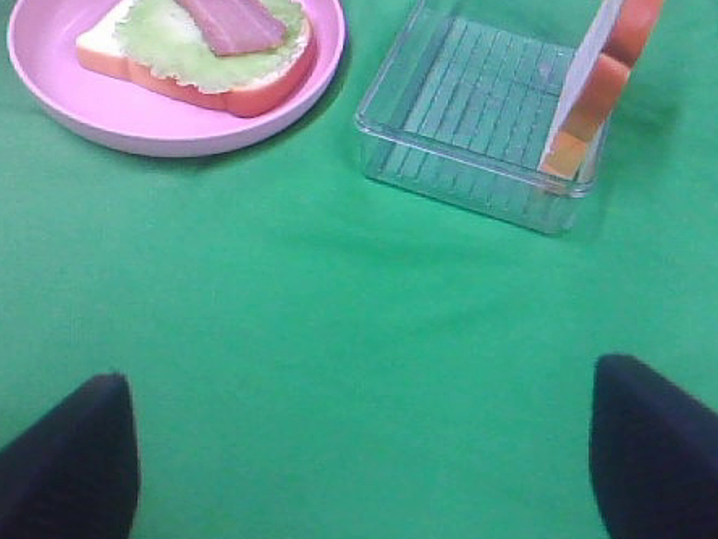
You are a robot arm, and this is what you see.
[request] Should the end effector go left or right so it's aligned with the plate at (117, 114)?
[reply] Left.
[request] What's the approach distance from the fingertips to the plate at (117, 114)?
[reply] ~37.9 centimetres.
